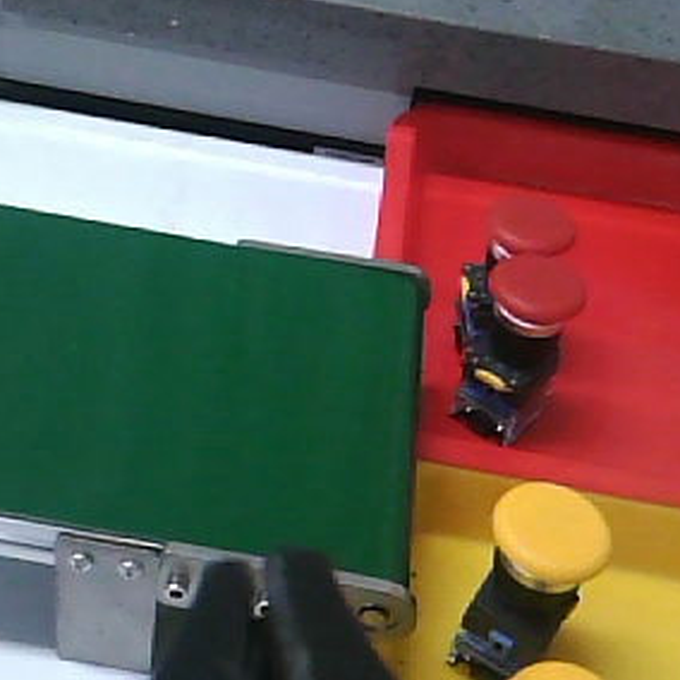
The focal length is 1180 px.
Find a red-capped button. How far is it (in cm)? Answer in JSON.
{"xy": [532, 223], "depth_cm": 49.3}
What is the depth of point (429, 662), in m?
0.42
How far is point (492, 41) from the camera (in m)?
0.58
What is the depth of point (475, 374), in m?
0.49
